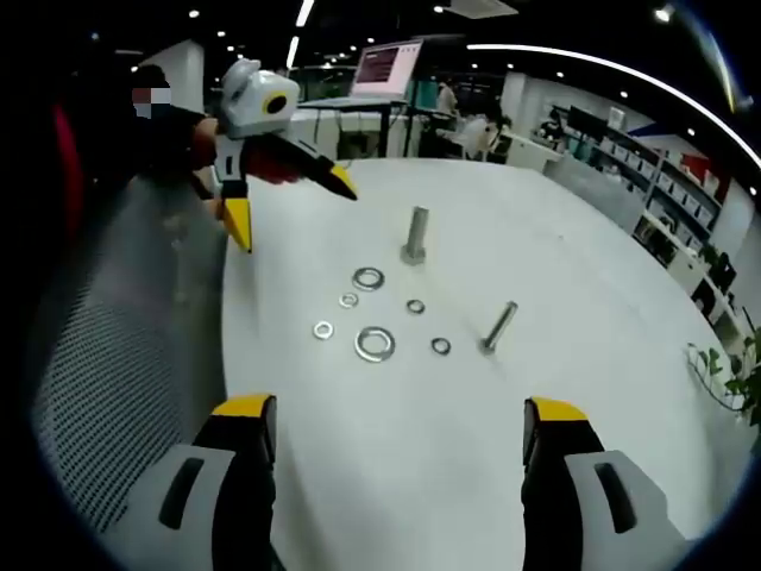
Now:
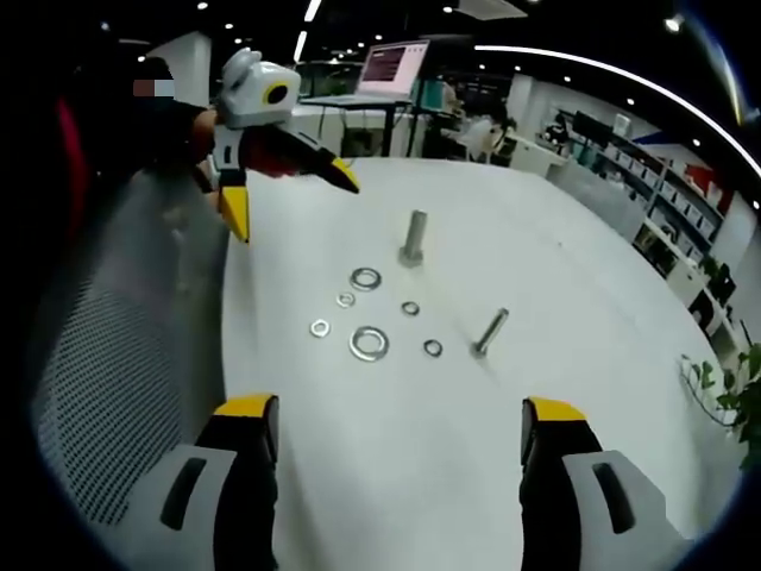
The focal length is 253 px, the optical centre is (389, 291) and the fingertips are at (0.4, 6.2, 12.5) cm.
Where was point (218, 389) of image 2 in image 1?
[219, 395]
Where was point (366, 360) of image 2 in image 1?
[372, 360]
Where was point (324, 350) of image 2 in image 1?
[328, 351]
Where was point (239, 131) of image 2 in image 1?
[240, 141]
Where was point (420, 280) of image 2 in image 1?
[423, 277]
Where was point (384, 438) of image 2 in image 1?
[393, 440]
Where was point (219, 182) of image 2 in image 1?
[221, 193]
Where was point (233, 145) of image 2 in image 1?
[234, 156]
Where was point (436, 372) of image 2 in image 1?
[444, 370]
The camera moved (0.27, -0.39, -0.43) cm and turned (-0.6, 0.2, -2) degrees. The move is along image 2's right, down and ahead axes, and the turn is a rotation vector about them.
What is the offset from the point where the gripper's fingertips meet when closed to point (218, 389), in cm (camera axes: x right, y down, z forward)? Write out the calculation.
Match in image 1: (219, 395)
Lens distortion: too large to triangulate
Depth ≈ 17.6 cm
Right of the camera ≈ -15.3 cm
Down from the camera ≈ 8.8 cm
From the fingertips = (right, down, depth) − fingertips = (-15.3, 8.8, 17.6) − (0.4, 6.2, 12.5) = (-15.7, 2.6, 5.1) cm
Is that point where the fingertips would close? no
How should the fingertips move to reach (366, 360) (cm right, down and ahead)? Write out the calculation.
Match in image 1: (372, 360)
Lens distortion: small
Corrected for the turn = (372, 360) rotated by (0.6, -0.2, 2) degrees = (369, 357)
Disparity in x = 369 − 366 = 3 px, too small to triangulate
Depth ≈ 21.2 cm
Right of the camera = (x − centre x) × depth / focal length = (366 − 389) × 21.2 / 253 = -1.9 cm
Down from the camera = (y − centre y) × depth / focal length = (360 − 291) × 21.2 / 253 = 5.8 cm
From the fingertips = (right, down, depth) − fingertips = (-1.9, 5.8, 21.2) − (0.4, 6.2, 12.5) = (-2.3, -0.4, 8.7) cm
Is that point where the fingertips would close? no
